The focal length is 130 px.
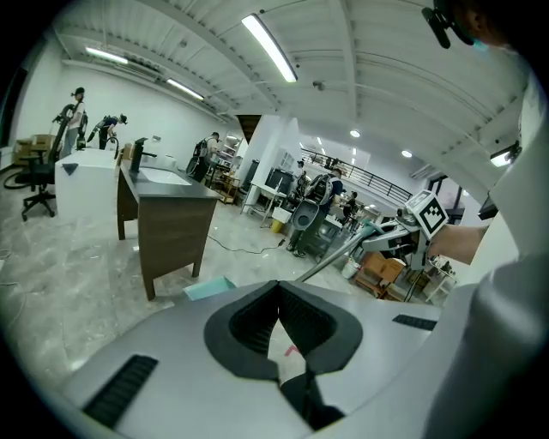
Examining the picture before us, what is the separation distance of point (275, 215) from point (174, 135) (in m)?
4.501

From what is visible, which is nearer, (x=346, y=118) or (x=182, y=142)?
(x=346, y=118)

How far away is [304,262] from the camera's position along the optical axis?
202.8cm

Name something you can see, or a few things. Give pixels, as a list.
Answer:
- pan (208, 287)
- rod (331, 258)

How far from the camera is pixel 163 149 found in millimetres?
3237

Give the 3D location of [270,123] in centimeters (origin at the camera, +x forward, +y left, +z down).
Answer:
(320.8, 15.9, -273.2)

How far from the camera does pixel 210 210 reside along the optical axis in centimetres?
79.1

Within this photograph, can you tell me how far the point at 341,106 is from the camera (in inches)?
72.41

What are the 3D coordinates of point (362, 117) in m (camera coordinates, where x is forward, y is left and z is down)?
(1.817, -1.636, -1.916)

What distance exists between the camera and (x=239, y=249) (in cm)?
164.5

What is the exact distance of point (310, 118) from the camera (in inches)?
102.49

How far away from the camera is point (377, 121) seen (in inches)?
66.24

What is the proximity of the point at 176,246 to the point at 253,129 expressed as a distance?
191.18 inches

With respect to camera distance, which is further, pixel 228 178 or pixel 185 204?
pixel 228 178

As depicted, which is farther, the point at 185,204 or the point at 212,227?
the point at 212,227

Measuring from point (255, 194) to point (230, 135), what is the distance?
4071 millimetres

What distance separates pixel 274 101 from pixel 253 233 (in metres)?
3.079

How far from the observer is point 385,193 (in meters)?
5.668
